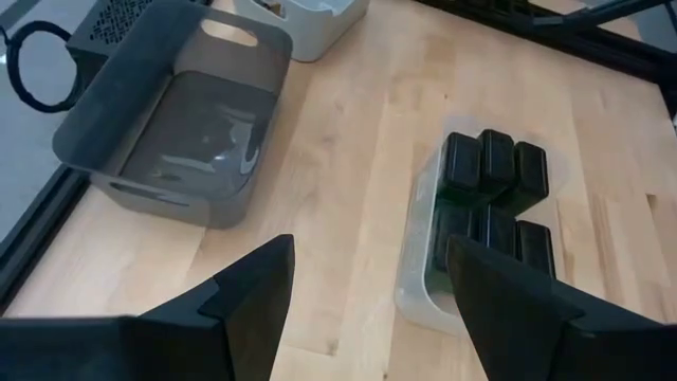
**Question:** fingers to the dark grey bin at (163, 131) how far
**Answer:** about 31.7 cm

